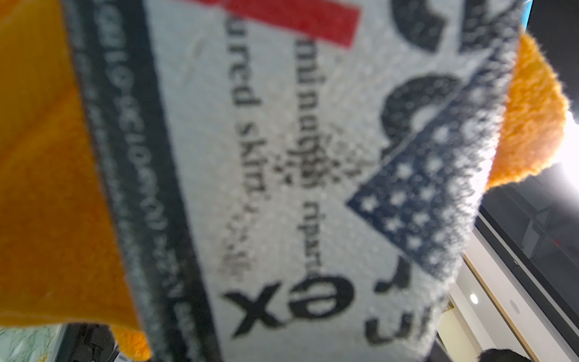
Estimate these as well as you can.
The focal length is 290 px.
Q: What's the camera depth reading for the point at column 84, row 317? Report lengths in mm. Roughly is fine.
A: 70
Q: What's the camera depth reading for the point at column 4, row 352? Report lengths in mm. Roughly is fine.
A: 320
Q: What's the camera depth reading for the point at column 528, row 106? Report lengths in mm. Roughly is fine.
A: 68
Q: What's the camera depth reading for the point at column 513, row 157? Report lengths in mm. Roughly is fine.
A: 72
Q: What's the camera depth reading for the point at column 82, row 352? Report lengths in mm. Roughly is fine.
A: 391
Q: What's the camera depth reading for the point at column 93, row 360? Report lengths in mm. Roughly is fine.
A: 399
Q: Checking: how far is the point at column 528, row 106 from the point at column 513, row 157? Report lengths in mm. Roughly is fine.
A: 12
